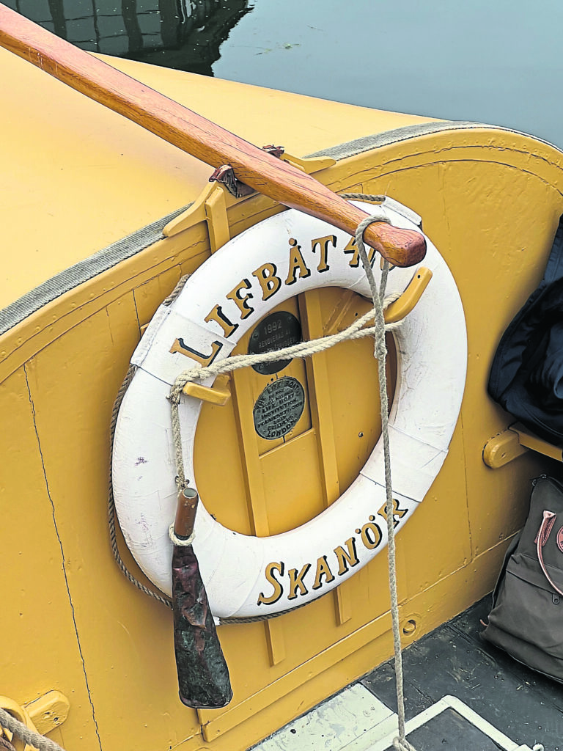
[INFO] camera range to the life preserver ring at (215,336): 1.92 metres
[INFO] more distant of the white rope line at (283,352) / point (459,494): point (459,494)
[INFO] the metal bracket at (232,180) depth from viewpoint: 1.94 metres
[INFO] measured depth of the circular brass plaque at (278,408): 2.15 metres
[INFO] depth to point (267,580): 2.11 metres
